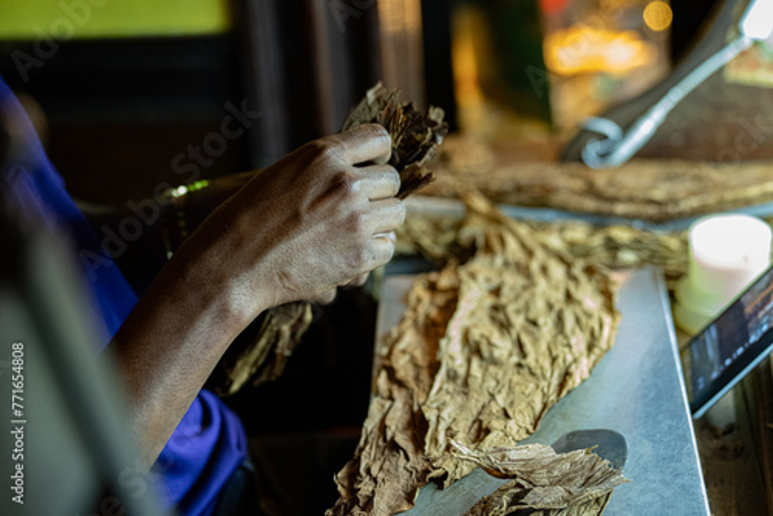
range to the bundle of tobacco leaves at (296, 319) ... 1.036m
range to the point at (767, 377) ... 1.010m
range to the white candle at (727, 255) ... 1.114m
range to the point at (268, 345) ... 1.054m
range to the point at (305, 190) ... 0.891m
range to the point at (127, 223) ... 1.134m
